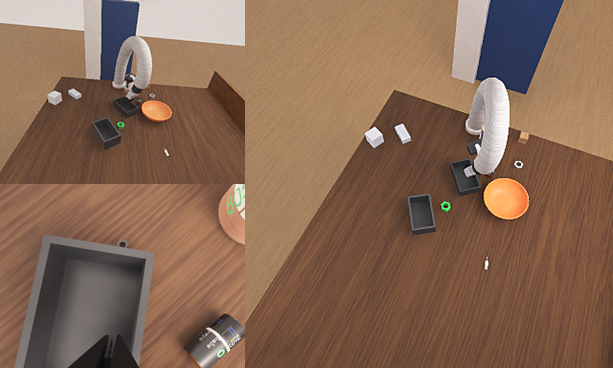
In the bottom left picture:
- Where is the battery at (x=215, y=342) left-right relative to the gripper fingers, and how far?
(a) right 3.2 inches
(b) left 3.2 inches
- a
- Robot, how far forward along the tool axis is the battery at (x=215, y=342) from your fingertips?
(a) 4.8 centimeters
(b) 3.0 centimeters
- b
